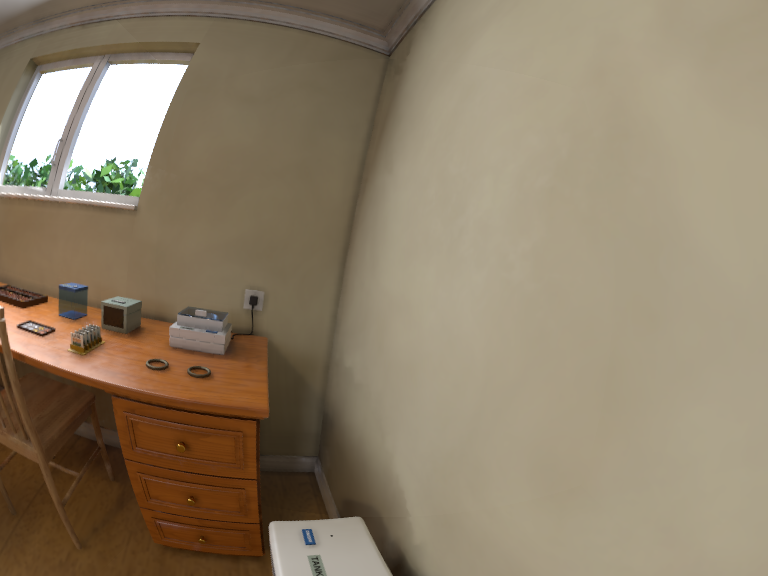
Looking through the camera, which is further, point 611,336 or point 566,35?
point 566,35

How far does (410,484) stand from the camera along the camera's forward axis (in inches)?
21.68

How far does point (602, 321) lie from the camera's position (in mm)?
263

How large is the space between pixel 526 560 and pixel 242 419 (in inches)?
25.81

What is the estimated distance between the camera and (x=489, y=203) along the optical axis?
0.47 metres

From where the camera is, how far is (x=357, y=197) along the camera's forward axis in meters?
1.29

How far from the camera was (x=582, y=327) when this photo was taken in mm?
287

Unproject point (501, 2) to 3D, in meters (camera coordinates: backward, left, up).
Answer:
(-0.432, -0.292, 0.709)

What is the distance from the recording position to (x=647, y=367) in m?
0.20

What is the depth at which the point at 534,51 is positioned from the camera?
36.3 centimetres

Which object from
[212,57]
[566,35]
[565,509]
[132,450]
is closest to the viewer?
[565,509]

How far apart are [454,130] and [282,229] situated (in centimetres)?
84.0

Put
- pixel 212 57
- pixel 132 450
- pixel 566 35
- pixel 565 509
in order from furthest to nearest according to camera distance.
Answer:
pixel 212 57 → pixel 132 450 → pixel 566 35 → pixel 565 509

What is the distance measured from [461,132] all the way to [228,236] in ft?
3.23

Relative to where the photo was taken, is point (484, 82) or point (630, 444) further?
point (484, 82)

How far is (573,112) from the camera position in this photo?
1.001ft

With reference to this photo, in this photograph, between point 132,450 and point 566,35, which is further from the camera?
point 132,450

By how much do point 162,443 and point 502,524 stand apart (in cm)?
77.6

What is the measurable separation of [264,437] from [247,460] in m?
0.72

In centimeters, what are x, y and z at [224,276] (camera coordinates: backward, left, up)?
(-110.5, 67.3, 4.9)

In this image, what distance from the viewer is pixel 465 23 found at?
1.910 feet

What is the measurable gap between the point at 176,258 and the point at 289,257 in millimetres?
508

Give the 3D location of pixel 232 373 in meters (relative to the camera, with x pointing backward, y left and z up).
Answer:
(-0.730, 0.431, -0.243)
